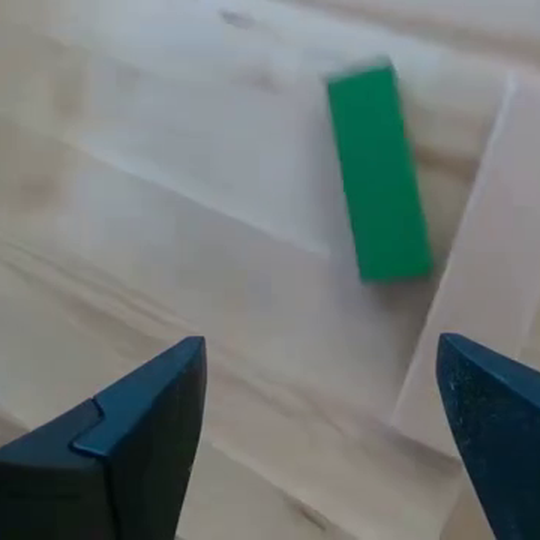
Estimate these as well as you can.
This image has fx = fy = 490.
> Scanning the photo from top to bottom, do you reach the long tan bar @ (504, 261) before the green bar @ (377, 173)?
no
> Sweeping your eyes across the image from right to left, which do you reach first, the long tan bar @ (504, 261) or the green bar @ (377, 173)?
the long tan bar
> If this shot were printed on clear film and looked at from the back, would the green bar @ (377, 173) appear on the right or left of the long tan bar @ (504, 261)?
right
